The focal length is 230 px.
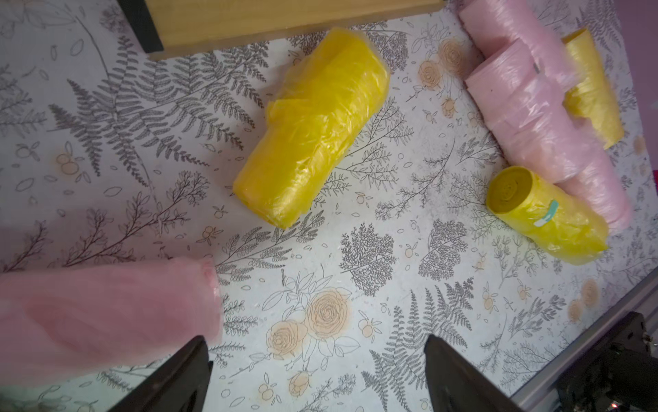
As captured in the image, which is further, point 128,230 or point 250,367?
point 250,367

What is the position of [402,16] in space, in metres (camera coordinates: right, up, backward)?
(0.082, 0.185, -0.231)

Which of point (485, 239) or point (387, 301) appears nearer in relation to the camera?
point (387, 301)

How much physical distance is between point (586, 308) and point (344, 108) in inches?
16.43

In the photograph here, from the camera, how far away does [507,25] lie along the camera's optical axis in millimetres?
224

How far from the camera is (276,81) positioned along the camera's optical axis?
193mm

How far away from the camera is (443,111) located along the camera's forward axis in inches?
9.65

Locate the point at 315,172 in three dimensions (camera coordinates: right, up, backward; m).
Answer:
(-0.004, 0.026, -0.156)

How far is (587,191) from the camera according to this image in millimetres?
250

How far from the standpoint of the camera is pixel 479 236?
25.5cm

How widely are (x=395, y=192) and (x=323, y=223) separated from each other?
0.262 feet

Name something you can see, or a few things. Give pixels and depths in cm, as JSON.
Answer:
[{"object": "lone pink roll", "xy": [106, 307], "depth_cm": 11.5}]

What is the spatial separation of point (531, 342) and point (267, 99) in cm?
38.7

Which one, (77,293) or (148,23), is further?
(148,23)

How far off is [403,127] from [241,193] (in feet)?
0.557

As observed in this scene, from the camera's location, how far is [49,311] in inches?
4.34

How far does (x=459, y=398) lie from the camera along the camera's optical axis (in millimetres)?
71

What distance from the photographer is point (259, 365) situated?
0.598 ft
